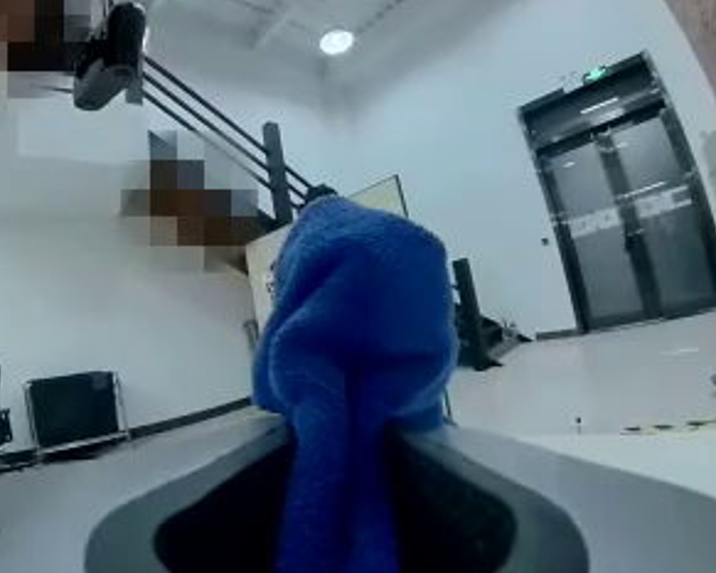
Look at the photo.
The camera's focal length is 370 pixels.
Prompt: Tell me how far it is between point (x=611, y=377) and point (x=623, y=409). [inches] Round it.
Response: 28in

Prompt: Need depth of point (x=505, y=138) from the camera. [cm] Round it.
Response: 477cm

